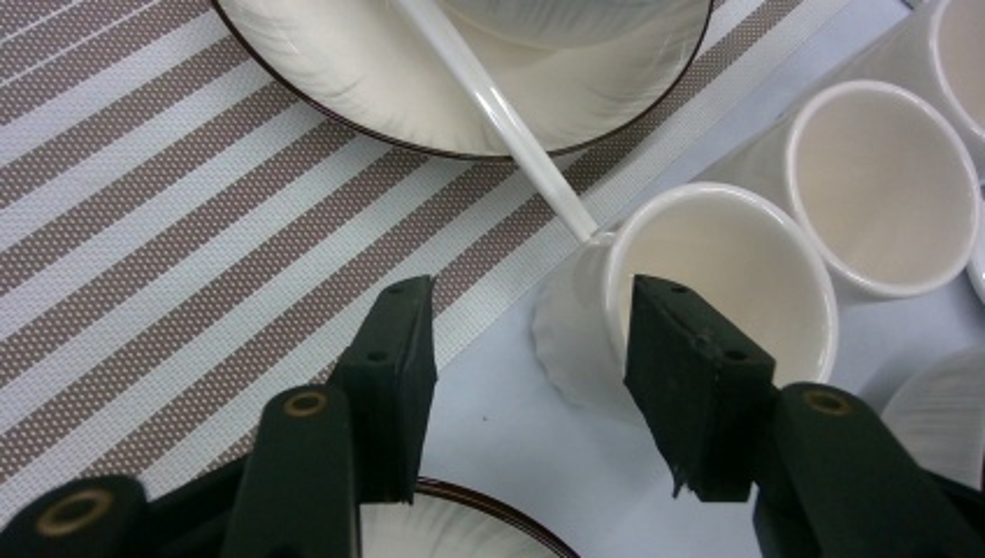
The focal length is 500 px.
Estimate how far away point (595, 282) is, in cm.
12.3
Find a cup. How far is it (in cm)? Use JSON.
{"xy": [860, 161], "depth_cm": 16.3}
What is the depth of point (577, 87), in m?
0.191
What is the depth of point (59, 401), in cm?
14.9
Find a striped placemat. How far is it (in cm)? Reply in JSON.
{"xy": [217, 222], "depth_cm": 16.7}
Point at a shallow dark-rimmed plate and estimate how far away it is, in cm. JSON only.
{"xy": [340, 47], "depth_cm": 17.7}
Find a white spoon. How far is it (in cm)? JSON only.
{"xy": [521, 152], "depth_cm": 15.2}
